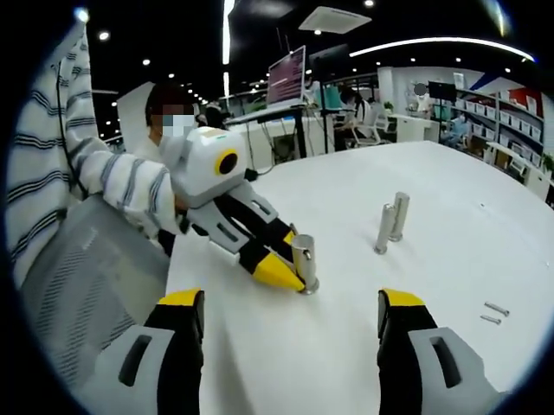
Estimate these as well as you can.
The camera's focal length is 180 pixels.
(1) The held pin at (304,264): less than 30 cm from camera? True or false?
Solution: True
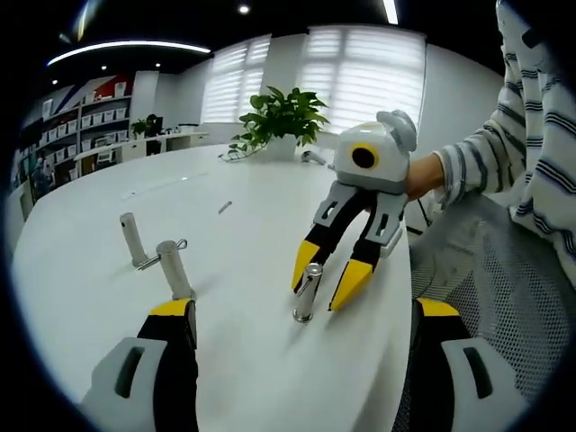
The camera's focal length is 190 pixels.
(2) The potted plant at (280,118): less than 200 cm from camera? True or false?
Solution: True
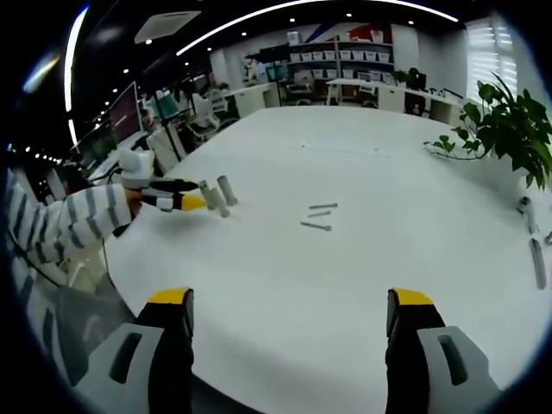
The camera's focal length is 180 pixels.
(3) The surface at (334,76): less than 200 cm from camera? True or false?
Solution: False
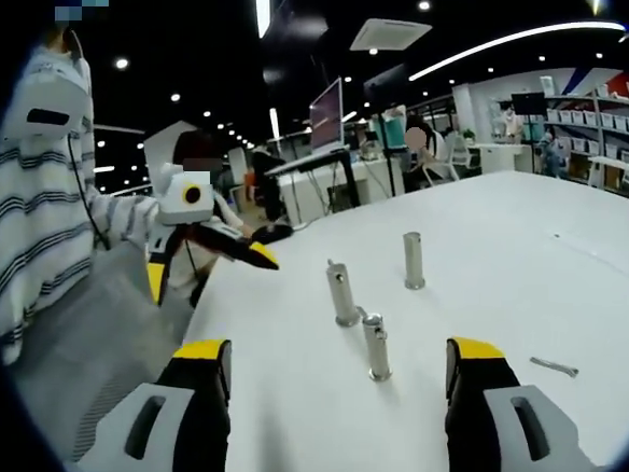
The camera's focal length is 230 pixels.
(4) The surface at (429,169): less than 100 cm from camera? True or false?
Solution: False
